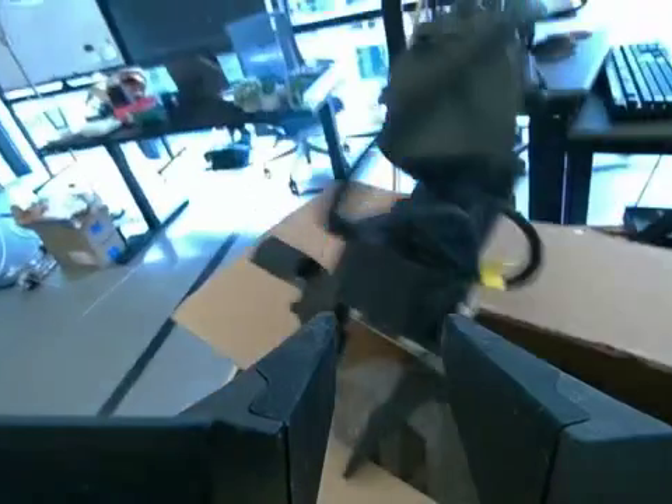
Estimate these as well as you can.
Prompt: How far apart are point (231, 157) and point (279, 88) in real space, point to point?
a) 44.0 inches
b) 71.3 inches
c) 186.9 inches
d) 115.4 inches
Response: b

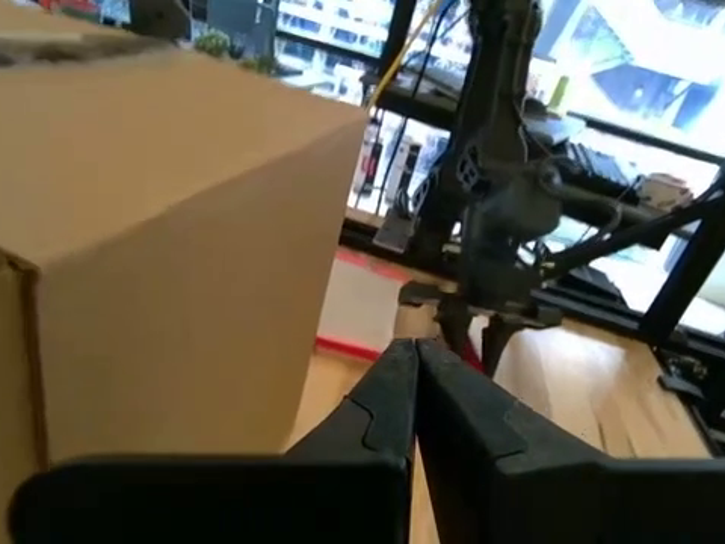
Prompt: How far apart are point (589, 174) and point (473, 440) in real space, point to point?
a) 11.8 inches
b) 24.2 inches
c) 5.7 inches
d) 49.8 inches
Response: d

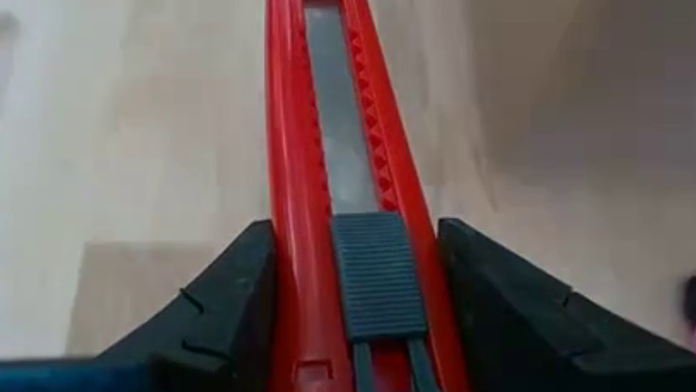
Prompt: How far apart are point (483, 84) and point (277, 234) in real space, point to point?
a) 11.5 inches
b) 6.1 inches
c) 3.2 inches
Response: b

